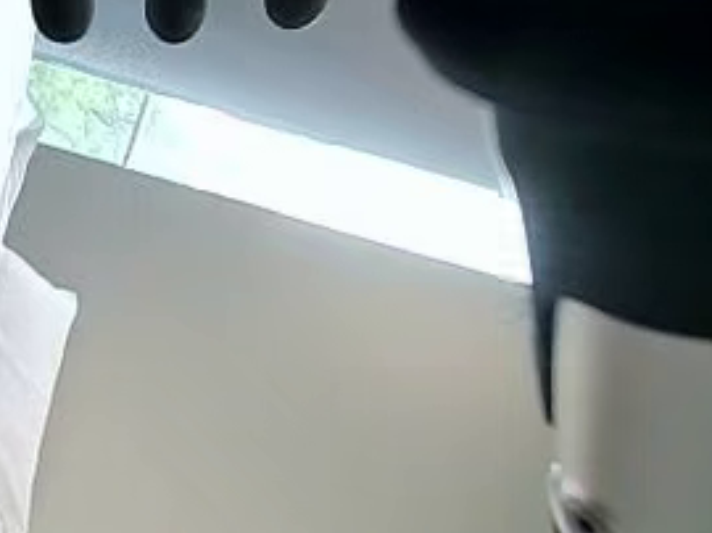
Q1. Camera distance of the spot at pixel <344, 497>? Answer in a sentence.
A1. It's 1.54 m away.

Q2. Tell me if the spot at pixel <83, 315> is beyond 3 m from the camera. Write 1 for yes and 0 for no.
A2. 0

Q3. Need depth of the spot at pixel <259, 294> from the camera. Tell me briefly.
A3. 1.75 m or so.

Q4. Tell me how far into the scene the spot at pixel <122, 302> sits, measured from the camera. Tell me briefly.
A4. 1.57 m or so.

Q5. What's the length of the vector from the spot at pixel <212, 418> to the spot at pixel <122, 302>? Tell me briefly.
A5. Approximately 0.29 m.

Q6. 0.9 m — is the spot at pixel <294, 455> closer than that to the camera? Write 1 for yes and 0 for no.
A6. 0

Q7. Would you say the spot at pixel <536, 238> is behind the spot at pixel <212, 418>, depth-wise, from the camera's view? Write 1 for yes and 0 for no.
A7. 0

